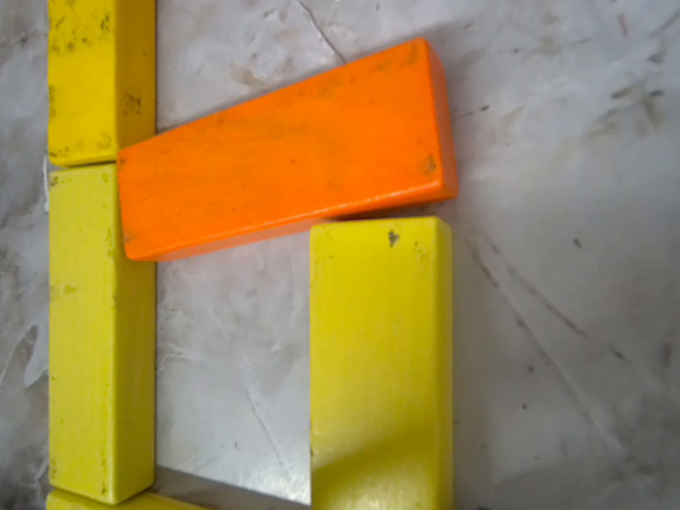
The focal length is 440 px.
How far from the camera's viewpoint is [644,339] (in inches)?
3.14

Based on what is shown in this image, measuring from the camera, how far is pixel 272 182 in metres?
0.10

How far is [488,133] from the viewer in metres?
0.10

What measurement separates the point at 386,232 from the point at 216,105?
7.0cm

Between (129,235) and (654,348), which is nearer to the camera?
(654,348)

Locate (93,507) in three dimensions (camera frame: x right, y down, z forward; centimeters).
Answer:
(-6.9, 6.7, 12.7)

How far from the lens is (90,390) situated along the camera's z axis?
129 mm

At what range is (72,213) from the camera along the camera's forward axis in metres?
0.14

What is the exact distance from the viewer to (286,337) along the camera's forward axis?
117 millimetres

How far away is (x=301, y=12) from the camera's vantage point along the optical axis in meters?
0.12

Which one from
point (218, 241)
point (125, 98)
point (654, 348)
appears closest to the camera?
point (654, 348)

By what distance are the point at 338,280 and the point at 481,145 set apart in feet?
0.14

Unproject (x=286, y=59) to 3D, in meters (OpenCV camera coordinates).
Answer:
(-0.013, -0.047, 0.121)

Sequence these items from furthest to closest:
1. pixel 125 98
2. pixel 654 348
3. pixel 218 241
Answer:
pixel 125 98 > pixel 218 241 > pixel 654 348

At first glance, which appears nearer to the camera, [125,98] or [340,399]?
[340,399]

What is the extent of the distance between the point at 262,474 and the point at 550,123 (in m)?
0.11

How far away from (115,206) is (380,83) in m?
0.08

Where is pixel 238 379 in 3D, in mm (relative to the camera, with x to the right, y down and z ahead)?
(-28, 32, 123)

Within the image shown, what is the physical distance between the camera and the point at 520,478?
0.290 feet

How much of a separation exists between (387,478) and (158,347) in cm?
8.4

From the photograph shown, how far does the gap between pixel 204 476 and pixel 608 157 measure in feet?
0.42

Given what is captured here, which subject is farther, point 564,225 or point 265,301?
point 265,301

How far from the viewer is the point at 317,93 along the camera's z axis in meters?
0.10
